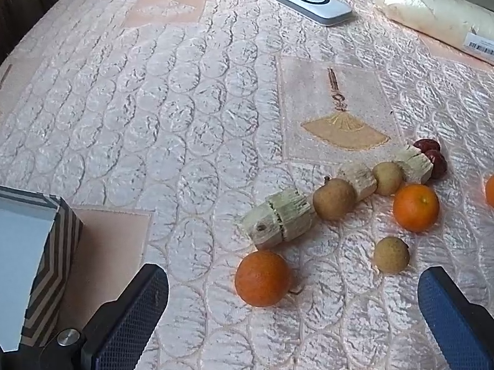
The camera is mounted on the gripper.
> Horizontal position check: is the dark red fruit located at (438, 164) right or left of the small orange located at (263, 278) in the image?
right
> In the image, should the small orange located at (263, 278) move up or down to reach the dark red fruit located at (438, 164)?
up
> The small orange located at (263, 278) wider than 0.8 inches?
yep
